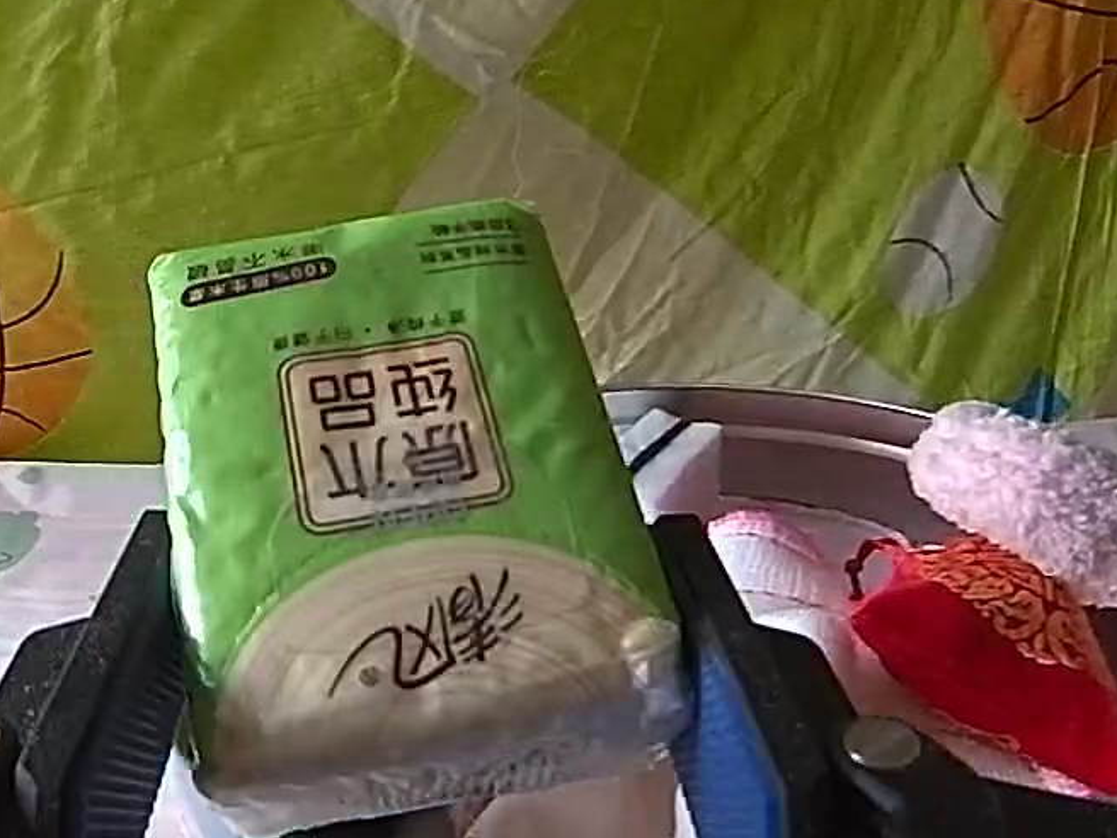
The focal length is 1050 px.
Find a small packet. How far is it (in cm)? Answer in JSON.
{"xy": [424, 603], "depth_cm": 9.6}
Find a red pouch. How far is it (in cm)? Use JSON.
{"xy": [974, 627], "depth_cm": 20.0}
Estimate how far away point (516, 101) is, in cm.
42.3
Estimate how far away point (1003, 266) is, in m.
0.44
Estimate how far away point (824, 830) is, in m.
0.07
